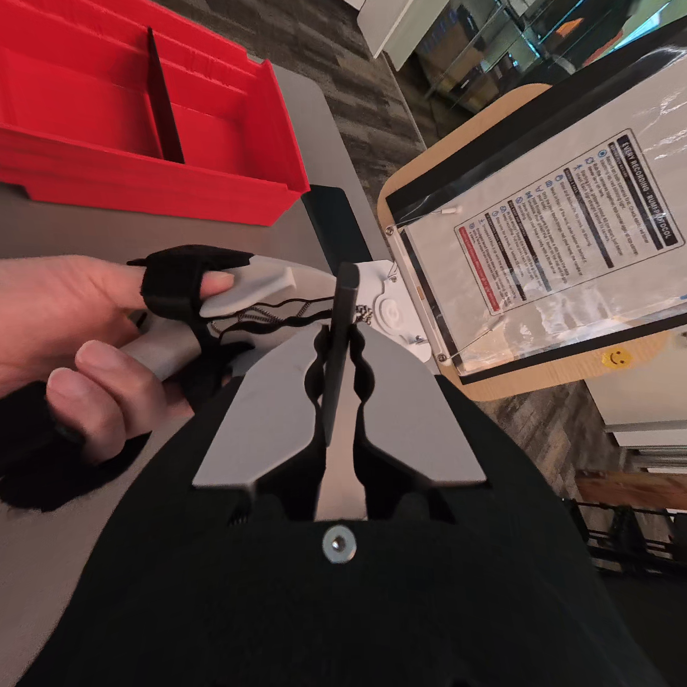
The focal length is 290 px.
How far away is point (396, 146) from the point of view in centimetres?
235.7

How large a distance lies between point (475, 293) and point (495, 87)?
4.374m

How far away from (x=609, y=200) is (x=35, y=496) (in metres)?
0.474

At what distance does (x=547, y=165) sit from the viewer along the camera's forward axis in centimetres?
32.1

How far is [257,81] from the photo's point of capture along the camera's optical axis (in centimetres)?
42.4

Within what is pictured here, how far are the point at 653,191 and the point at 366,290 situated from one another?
1.223ft

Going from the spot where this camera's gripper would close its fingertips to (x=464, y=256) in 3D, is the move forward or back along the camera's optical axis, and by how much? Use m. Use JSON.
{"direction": "forward", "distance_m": 0.230}

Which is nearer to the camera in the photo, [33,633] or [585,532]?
[33,633]

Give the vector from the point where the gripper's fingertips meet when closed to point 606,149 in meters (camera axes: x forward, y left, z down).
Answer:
(0.150, -0.270, -0.192)

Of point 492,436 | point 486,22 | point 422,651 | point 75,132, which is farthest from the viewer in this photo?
point 486,22

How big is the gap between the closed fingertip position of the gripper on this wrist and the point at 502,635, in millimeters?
117

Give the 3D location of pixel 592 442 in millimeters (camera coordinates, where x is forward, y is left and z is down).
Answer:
(2937, -2532, 1004)

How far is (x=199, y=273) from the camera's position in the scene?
130mm

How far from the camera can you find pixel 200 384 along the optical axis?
14.3 centimetres

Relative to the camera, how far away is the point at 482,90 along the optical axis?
3.241 m

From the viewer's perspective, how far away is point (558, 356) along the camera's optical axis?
34.4cm

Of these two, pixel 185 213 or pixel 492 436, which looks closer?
pixel 492 436

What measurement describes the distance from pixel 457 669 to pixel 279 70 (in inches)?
32.11

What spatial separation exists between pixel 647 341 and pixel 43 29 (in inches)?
28.54

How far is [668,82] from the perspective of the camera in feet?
0.877

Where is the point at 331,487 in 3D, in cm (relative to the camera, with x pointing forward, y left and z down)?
(39.7, 1.6, 19.9)

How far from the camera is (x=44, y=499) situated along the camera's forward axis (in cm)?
9.6

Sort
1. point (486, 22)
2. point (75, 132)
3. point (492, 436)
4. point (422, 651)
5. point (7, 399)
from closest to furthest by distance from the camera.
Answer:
point (422, 651) → point (492, 436) → point (7, 399) → point (75, 132) → point (486, 22)

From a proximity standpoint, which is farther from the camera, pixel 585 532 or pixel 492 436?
pixel 585 532

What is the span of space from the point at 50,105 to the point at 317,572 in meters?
0.525

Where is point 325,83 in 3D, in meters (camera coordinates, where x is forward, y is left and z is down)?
(2.007, 0.123, -1.807)

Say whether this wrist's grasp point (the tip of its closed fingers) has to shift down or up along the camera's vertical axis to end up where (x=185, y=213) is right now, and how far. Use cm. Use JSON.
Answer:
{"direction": "up", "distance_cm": 16.1}
